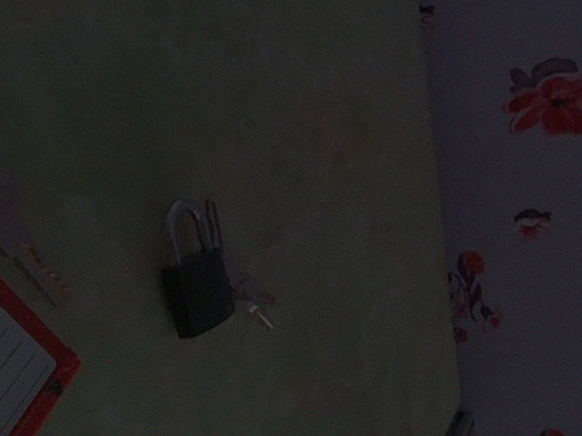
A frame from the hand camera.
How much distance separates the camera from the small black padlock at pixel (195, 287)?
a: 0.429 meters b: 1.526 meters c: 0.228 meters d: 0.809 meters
c

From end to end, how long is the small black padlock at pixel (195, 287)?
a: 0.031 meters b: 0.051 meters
b

